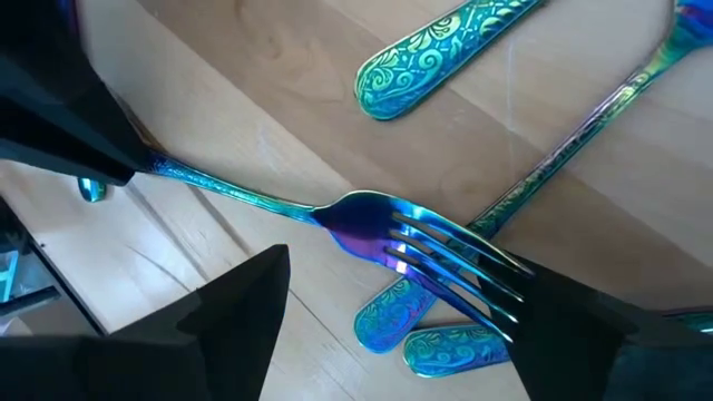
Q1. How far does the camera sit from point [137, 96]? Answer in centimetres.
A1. Depth: 16.5 centimetres.

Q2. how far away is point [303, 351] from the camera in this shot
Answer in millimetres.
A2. Looks like 143 millimetres.

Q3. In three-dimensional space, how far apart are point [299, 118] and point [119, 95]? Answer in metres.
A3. My estimate is 0.105 metres.

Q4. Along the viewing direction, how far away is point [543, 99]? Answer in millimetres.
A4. Somewhere near 88 millimetres.

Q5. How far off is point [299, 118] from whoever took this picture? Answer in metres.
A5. Somewhere near 0.125 metres.

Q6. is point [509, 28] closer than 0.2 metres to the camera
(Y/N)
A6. Y

